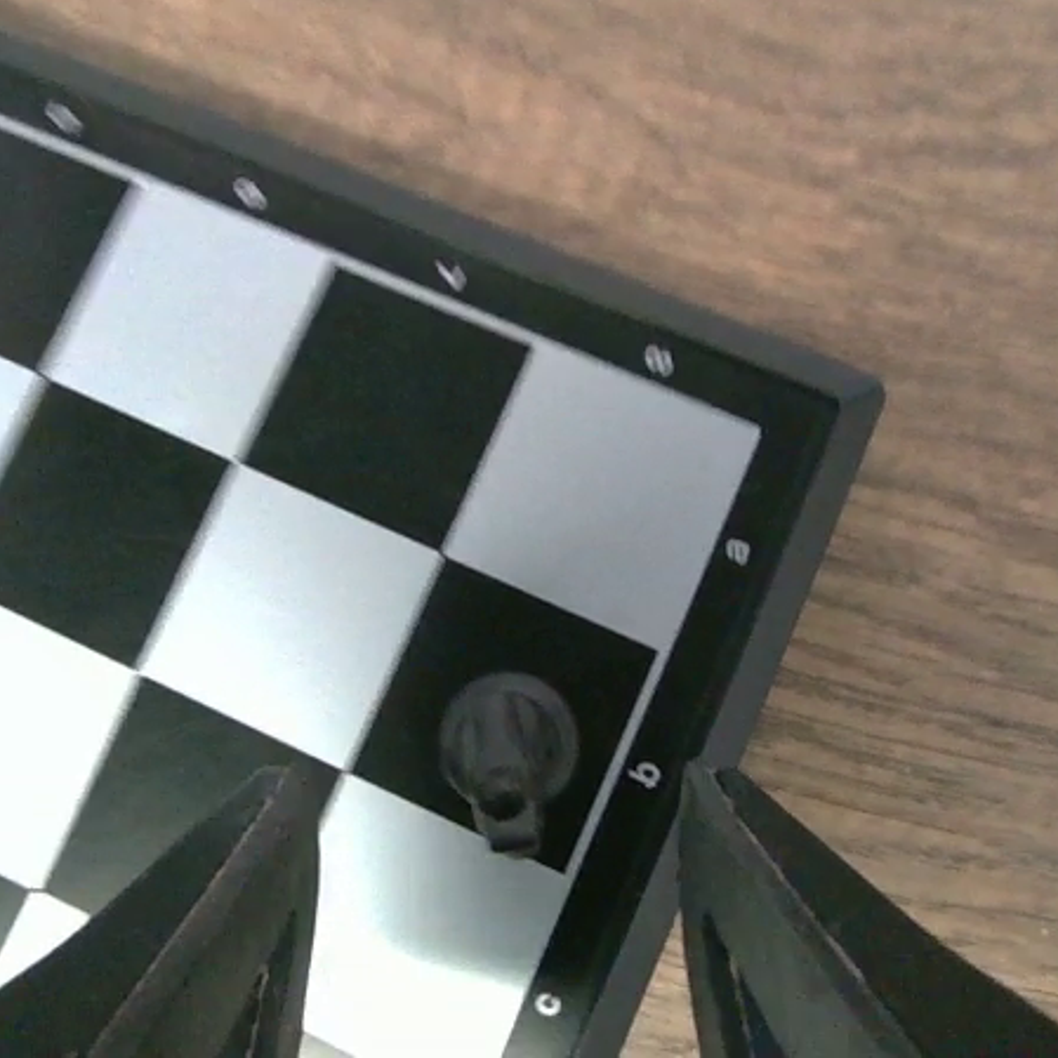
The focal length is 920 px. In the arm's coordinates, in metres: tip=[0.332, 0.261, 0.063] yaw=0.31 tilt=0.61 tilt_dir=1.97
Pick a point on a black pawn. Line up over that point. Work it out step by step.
Black pawn: at (493, 750)
Where the gripper would land: (496, 824)
Gap right in the image ≈ 0.000 m
Gap up in the image ≈ 0.007 m
Image right, in the arm's axes = (cos(yaw), sin(yaw)) = (cos(0.31), sin(0.31)) = (0.952, 0.305)
Image up, in the arm's axes = (-sin(yaw), cos(yaw)) = (-0.305, 0.952)
Move = gap right × image right + gap up × image up = 0.000 × (0.952, 0.305) + 0.007 × (-0.305, 0.952) = (-0.002, 0.007) m
New position = tip + move = (0.332, 0.261) + (-0.002, 0.007) = (0.330, 0.268) m
Distance to move = √((-0.002)² + 0.007²) = 0.007 m
Lined up before the move (within 0.02 m)? 0.007 < 0.02, so yes
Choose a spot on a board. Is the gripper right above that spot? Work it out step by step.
Board: at (206, 451)
Where the gripper would land: (496, 824)
Gap right in the image ≈ -0.041 m
Gap up in the image ≈ 0.045 m
Image right, in the arm's axes = (cos(yaw), sin(yaw)) = (cos(0.31), sin(0.31)) = (0.952, 0.305)
Image up, in the arm's axes = (-sin(yaw), cos(yaw)) = (-0.305, 0.952)
Move = gap right × image right + gap up × image up = -0.041 × (0.952, 0.305) + 0.045 × (-0.305, 0.952) = (-0.053, 0.030) m
New position = tip + move = (0.332, 0.261) + (-0.053, 0.030) = (0.279, 0.291) m
Distance to move = √((-0.053)² + 0.030²) = 0.061 m
Lined up (within 0.02 m)? 0.061 ≥ 0.02, so no
